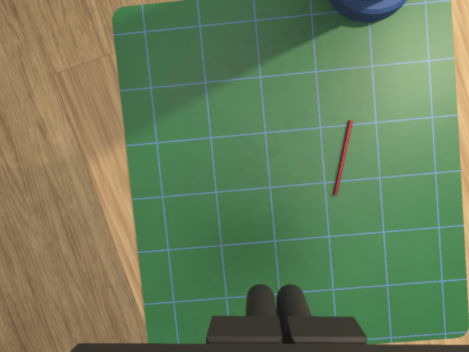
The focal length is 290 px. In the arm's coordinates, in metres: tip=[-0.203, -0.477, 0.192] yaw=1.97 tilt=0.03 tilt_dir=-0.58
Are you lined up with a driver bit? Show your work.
Driver bit: at (343, 158)
Going straight down, the gripper lands at: (269, 227)
Offset right in the image ≈ 0.073 m
Offset up in the image ≈ 0.073 m
Image right, in the arm's axes = (cos(yaw), sin(yaw)) = (cos(1.97), sin(1.97)) = (-0.389, 0.921)
Image up, in the arm's axes = (-sin(yaw), cos(yaw)) = (-0.921, -0.389)
Move = offset right * image right + offset up * image up = 0.073 * (-0.389, 0.921) + 0.073 * (-0.921, -0.389) = (-0.096, 0.039) m
New position = tip + move = (-0.203, -0.477) + (-0.096, 0.039) = (-0.299, -0.438) m
Distance to move = sqrt((-0.096)^2 + 0.039^2) = 0.104 m
Lined up (within 0.02 m)? 0.104 >= 0.02, so no
